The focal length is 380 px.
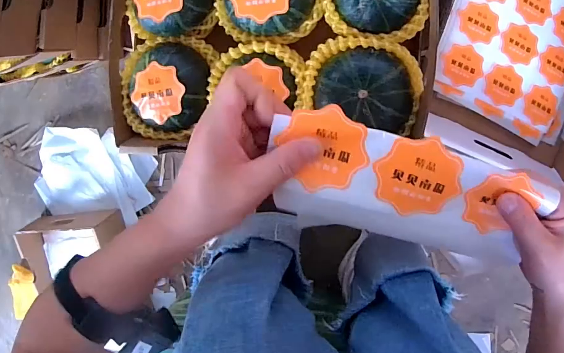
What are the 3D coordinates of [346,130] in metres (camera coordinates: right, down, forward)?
(0.040, -0.030, 0.238)

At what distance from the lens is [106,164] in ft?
2.02

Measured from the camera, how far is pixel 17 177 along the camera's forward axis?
2.276ft

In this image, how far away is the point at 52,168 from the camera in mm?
650

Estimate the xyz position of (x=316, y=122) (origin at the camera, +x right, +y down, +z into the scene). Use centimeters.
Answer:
(2.1, -3.4, 23.8)

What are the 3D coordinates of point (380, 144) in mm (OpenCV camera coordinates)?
(63, -21, 239)

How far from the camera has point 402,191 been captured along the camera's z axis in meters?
0.25

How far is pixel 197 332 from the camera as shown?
0.791ft

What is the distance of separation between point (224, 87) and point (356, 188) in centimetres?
10.9

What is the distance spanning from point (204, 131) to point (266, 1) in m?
0.15

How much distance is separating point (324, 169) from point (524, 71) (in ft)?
1.27

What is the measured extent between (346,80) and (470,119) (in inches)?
10.72

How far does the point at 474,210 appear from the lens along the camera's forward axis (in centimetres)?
24.4

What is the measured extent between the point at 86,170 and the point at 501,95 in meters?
0.69

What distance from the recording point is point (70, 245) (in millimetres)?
637

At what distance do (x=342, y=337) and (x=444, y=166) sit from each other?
0.747 ft

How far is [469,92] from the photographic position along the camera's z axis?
0.47 meters

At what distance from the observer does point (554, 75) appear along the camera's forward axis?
1.401 ft
